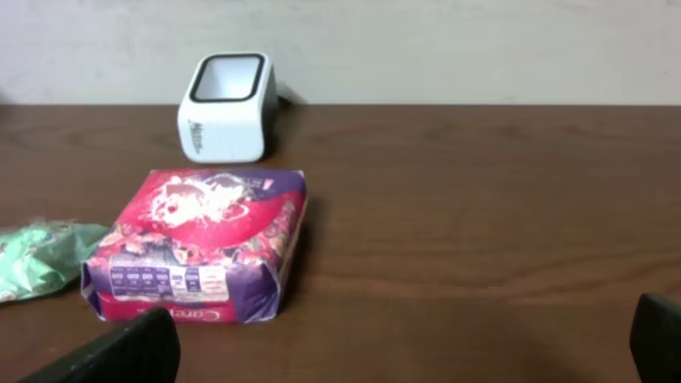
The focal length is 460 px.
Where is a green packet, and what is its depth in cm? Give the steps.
Pixel: (14, 264)
Edges: (19, 229), (36, 297)
Apparent size = sqrt((36 - 19)^2 + (297 - 229)^2) = 70 px
True size: about 5.0 cm
Depth = focal length * true size / apparent size = 460 * 5.0 / 70 = 32.9 cm
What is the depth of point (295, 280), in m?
0.335
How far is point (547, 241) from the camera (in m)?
0.361
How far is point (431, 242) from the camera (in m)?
0.365
